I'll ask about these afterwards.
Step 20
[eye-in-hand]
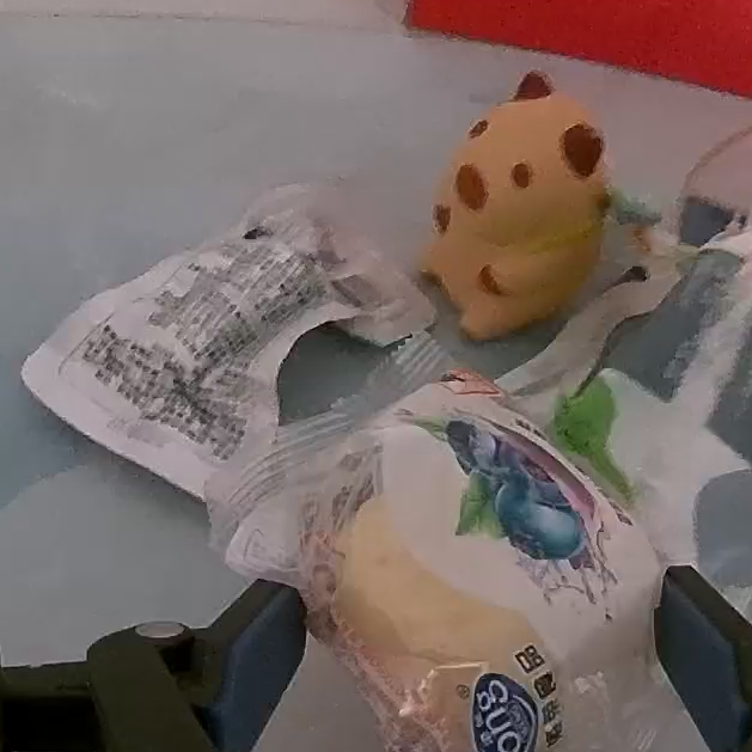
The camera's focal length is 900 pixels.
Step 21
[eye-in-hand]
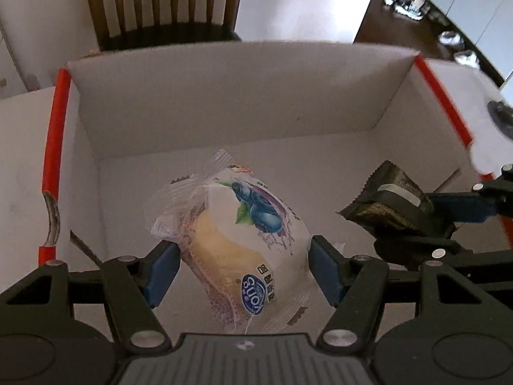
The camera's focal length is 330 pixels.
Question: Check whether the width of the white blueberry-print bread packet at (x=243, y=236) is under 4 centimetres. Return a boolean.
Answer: false

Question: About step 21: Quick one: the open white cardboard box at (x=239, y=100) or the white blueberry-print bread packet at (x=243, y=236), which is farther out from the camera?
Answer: open white cardboard box

